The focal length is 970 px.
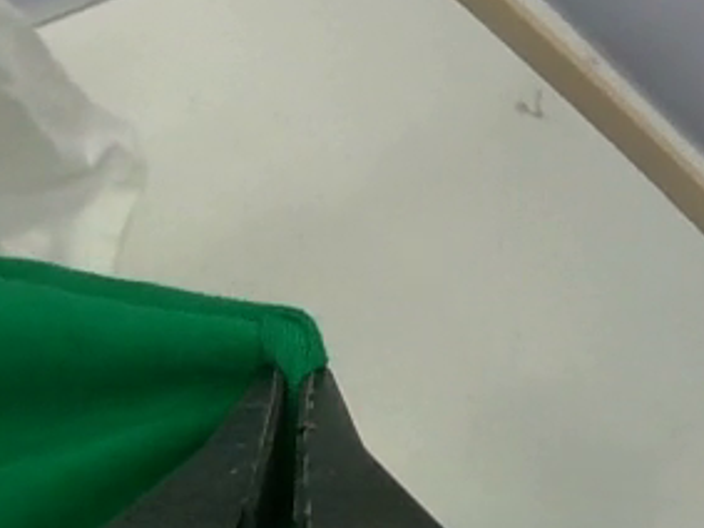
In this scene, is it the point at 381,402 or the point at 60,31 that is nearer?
the point at 381,402

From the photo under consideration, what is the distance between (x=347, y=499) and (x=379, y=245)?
60.1cm

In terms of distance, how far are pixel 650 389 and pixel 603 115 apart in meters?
0.350

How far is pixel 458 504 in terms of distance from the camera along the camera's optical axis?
610 millimetres

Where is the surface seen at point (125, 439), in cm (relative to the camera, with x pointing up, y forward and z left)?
(-2.8, 15.4, 3.6)

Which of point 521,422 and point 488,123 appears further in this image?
point 488,123

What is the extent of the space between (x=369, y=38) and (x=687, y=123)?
11.38 inches

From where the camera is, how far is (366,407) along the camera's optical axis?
62.2cm

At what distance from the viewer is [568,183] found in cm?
76.1

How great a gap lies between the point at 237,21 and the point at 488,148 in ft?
0.738

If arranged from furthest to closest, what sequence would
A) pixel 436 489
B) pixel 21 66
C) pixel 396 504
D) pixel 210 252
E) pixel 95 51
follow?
pixel 95 51 > pixel 210 252 > pixel 436 489 > pixel 21 66 > pixel 396 504

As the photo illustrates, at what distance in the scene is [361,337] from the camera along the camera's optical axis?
65.7 cm

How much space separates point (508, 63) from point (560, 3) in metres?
0.130

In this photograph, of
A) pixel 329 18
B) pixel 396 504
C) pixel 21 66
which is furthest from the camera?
pixel 329 18

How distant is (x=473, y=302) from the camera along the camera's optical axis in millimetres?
688

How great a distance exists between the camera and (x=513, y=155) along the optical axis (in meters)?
0.764

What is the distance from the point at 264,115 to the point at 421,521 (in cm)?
66.2

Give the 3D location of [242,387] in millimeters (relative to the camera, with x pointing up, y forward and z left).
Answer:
(-19, 153, 17)

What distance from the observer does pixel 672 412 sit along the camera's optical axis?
0.675 meters

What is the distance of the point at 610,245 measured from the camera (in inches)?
29.08

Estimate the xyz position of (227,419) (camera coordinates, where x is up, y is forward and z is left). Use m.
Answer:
(-0.020, 0.125, 0.016)

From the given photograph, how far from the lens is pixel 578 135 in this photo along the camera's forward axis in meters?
0.788

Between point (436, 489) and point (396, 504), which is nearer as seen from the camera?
point (396, 504)
